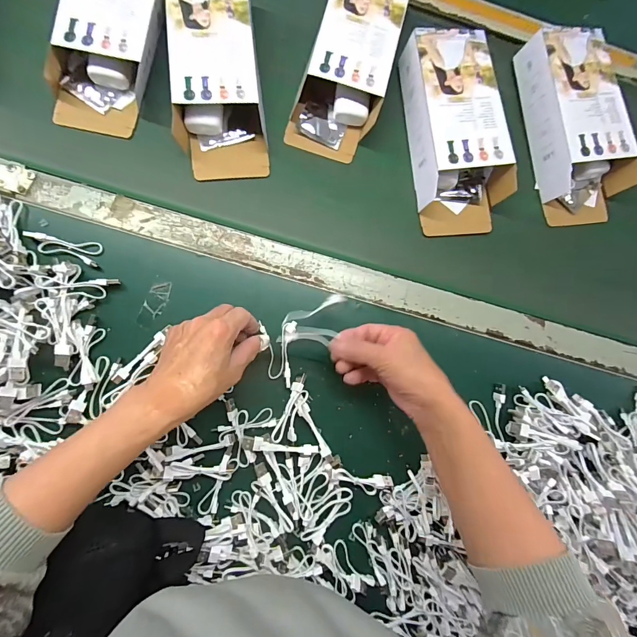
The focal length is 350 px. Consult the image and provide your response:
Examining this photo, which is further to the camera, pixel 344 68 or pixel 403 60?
pixel 403 60

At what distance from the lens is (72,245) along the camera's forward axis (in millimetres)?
391

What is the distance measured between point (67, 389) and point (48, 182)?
24.4 centimetres

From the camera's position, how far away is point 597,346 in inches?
18.22

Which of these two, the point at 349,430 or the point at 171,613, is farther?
the point at 349,430

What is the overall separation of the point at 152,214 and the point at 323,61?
0.278 metres

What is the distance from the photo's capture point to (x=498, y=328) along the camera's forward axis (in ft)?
1.494

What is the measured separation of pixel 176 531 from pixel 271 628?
0.142m

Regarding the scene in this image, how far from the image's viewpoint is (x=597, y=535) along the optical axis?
367 mm

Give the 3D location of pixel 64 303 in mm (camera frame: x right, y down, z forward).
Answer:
(-269, -16, 371)

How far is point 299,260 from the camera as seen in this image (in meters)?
0.437

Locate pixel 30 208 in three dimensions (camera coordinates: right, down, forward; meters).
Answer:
(-0.329, -0.125, 0.396)

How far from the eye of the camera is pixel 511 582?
0.285 meters

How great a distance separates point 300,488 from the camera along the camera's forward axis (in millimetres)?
389

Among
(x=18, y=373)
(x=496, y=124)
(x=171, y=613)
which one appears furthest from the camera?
(x=496, y=124)

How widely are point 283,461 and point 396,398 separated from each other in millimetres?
146

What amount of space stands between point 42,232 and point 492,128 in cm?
54.0

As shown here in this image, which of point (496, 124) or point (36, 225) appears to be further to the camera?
point (496, 124)

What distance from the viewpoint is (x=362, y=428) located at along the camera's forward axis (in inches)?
16.45

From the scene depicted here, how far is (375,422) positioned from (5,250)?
44.0 centimetres

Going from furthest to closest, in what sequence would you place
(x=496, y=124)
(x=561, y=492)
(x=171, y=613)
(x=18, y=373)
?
(x=496, y=124) > (x=561, y=492) > (x=18, y=373) > (x=171, y=613)

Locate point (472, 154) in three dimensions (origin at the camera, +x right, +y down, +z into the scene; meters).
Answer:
(0.187, -0.199, 0.433)

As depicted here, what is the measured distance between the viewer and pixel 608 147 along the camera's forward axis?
462 mm
